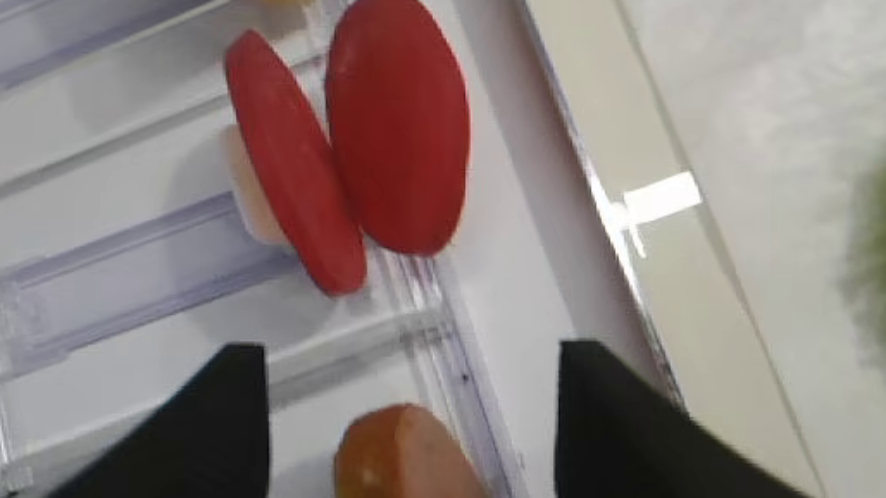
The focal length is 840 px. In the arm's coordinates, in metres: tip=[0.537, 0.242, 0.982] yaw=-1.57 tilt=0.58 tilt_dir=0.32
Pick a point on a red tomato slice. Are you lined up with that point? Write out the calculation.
Red tomato slice: pixel (280, 130)
Where the gripper would land: (507, 376)
Gap right in the picture ≈ -0.057 m
Gap up in the picture ≈ 0.070 m
Picture right, in the arm's axes = (cos(yaw), sin(yaw)) = (cos(-1.57), sin(-1.57)) = (0.001, -1.000)
Picture up, in the arm's axes = (-sin(yaw), cos(yaw)) = (1.000, 0.001)
Move = gap right · picture right + gap up · picture up = -0.057 · (0.001, -1.000) + 0.070 · (1.000, 0.001) = (0.070, 0.057) m
Goal = tip + move = (0.537, 0.242) + (0.070, 0.057) = (0.607, 0.299) m
Distance to move = √(0.070² + 0.057²) = 0.090 m
Lined up (within 0.02 m)? 0.090 ≥ 0.02, so no
